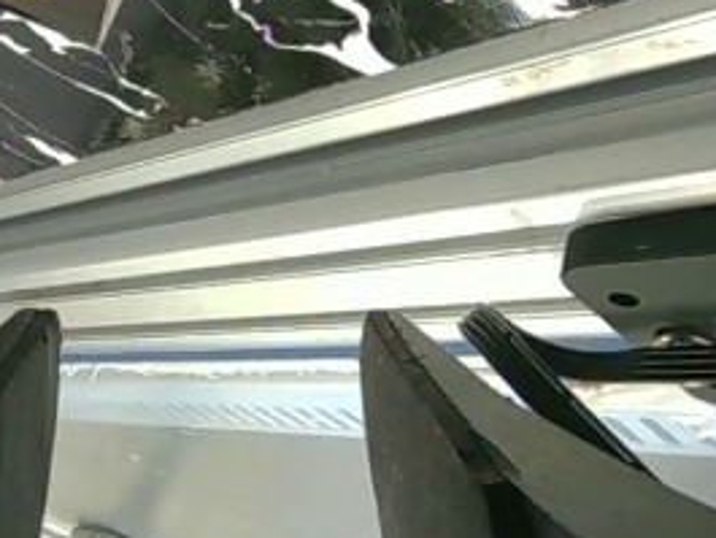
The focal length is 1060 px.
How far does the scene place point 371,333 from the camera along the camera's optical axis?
0.142 meters

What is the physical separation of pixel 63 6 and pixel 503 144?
91 mm

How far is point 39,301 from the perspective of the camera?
0.377 metres

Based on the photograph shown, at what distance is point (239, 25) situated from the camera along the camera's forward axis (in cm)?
18.8

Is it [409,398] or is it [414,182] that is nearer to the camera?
[409,398]

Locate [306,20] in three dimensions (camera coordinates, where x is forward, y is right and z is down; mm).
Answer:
(182, -9, -43)

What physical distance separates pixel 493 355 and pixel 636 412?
103 millimetres

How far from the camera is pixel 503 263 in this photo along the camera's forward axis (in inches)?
9.59

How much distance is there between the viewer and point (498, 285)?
0.255 metres

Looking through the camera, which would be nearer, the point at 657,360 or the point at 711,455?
the point at 657,360

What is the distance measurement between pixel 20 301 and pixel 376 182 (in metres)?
0.203

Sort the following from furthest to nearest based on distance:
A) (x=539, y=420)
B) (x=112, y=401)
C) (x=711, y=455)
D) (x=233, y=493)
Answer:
(x=233, y=493), (x=112, y=401), (x=711, y=455), (x=539, y=420)

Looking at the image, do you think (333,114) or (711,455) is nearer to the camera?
(333,114)

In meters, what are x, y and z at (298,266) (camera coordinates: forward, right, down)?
(0.281, -0.016, -0.001)

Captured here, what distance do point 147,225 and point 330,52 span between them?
0.114 meters

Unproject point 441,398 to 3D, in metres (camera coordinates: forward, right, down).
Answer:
(0.110, 0.008, 0.013)

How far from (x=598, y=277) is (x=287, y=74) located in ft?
0.242

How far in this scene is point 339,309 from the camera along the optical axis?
0.296 m

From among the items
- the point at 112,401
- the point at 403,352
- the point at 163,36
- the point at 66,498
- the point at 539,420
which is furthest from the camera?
the point at 66,498

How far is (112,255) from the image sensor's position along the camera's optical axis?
1.012 ft

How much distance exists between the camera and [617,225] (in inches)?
8.38

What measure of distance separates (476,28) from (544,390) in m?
0.066

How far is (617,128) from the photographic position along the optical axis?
0.197m
